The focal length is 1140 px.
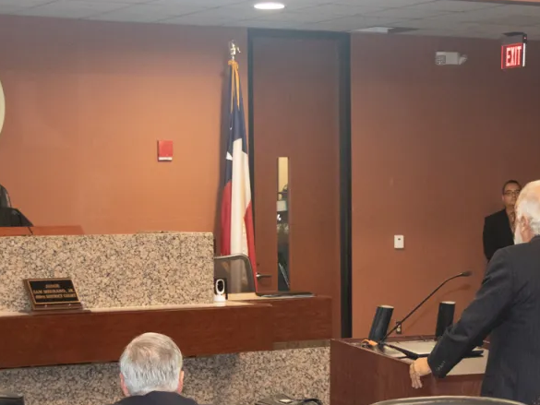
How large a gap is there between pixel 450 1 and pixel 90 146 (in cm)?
263

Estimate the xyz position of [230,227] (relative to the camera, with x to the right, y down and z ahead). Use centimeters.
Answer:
(-28, 18, 810)

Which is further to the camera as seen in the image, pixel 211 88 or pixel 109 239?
pixel 211 88

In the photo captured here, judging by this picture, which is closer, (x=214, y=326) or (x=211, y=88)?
(x=214, y=326)

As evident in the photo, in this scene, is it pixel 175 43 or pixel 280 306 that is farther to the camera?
pixel 175 43

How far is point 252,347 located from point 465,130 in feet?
14.8

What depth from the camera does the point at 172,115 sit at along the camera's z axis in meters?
8.19

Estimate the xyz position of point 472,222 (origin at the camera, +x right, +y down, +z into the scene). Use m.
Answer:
(1.68, 0.17, 9.51)

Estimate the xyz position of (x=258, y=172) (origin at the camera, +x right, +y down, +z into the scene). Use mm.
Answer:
(-84, -224, 8681)

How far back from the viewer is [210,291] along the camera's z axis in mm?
5510

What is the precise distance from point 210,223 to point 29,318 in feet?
11.2

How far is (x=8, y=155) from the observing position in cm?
765

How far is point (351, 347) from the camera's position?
461cm

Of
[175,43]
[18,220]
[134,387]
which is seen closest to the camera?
[134,387]

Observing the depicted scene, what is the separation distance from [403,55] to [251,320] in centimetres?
422

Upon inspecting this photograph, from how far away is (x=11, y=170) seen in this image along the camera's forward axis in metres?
7.66

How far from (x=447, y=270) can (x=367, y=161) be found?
1.17 meters

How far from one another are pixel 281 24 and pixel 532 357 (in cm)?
497

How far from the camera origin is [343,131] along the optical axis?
353 inches

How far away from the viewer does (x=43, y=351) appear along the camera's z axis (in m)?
5.07

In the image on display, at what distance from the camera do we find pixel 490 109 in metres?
9.54

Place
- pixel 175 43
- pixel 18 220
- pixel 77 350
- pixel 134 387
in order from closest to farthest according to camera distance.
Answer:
pixel 134 387
pixel 77 350
pixel 18 220
pixel 175 43

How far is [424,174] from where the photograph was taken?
929 centimetres
